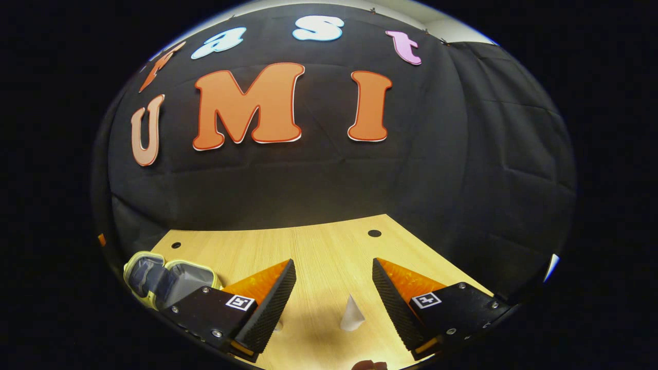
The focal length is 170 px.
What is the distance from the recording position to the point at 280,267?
12.6cm

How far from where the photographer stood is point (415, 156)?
67.1 centimetres

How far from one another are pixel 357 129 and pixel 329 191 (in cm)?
28.0

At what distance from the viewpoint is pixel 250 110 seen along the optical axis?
1.338 feet

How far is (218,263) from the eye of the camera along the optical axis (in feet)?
1.340

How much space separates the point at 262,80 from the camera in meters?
0.368

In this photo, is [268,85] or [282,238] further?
[282,238]

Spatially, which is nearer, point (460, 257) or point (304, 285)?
point (304, 285)

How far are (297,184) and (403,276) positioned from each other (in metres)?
0.520

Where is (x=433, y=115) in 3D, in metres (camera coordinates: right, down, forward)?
(0.471, -0.383, 0.576)

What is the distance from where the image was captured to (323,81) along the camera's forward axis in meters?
0.424

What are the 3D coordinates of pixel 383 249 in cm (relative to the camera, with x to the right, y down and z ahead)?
(18.8, 23.8, 52.4)

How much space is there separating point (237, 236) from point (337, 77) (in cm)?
77.6

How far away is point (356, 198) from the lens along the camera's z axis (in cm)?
68.4

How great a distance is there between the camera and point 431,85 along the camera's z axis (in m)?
0.519

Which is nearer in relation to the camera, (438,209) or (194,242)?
(194,242)

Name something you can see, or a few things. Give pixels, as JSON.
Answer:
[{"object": "open suitcase", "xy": [164, 280]}]

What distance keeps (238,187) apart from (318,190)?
0.974 ft
